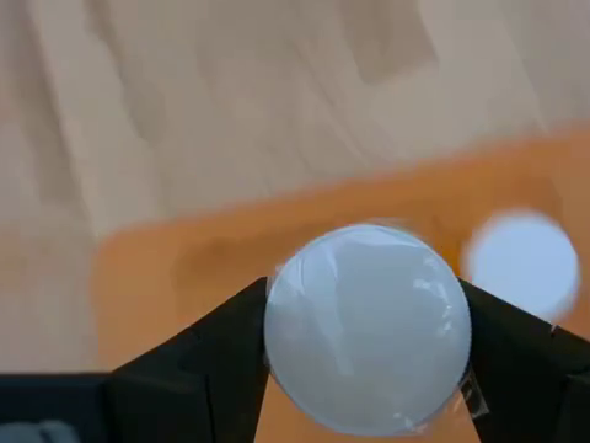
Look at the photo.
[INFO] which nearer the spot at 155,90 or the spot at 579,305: spot at 579,305
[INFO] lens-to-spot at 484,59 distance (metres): 0.231
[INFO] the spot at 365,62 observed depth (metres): 0.240
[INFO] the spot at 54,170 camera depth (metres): 0.257
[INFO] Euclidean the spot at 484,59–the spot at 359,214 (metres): 0.120
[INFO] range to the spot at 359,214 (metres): 0.233
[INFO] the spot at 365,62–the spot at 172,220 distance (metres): 0.152
